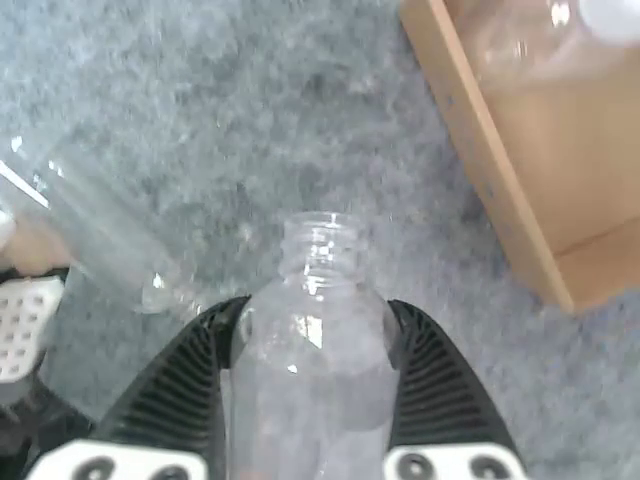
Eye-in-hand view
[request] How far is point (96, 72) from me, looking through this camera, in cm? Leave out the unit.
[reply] 21.9
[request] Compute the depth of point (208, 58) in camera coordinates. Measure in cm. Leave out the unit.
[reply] 22.0
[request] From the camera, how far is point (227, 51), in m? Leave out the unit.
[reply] 0.220
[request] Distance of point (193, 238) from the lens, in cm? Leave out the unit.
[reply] 23.8
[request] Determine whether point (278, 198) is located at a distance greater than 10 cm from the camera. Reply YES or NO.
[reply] YES
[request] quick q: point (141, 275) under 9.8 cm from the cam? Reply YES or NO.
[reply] NO
